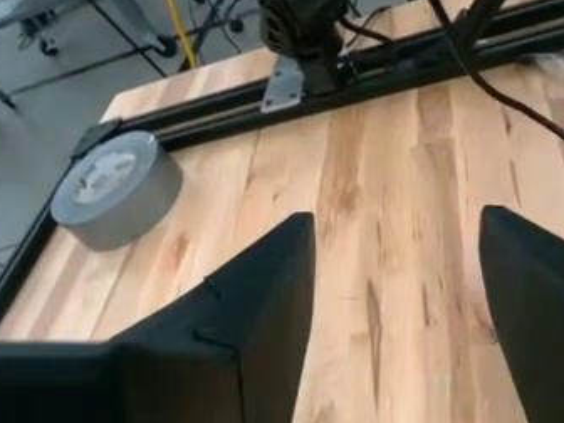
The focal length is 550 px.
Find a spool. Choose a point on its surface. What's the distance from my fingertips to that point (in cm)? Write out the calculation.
Where the fingertips would meet: at (405, 234), depth ≈ 11.0 cm
Spool: at (113, 198), depth ≈ 56.8 cm
Ahead = object depth − fingertip depth = 56.8 − 11.0 = 45.8 cm
Right of the fingertips ≈ -26.3 cm
Down from the fingertips ≈ 4.3 cm
Total distance = √(ahead² + right² + down²) = √(45.8² + (-26.3)² + 4.3²) = 53.0 cm
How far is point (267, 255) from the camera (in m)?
0.08
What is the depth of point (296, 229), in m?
0.09
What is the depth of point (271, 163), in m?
0.59
